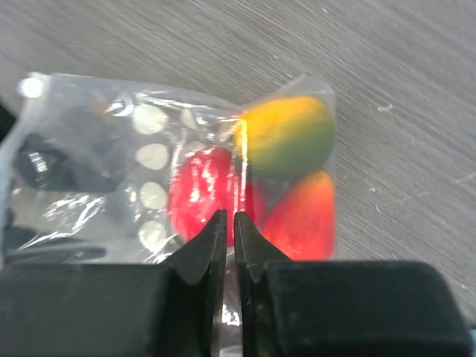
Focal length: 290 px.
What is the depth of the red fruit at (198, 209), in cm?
23.1
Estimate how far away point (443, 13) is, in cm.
24.5
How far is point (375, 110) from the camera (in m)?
0.26
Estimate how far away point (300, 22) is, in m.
0.26
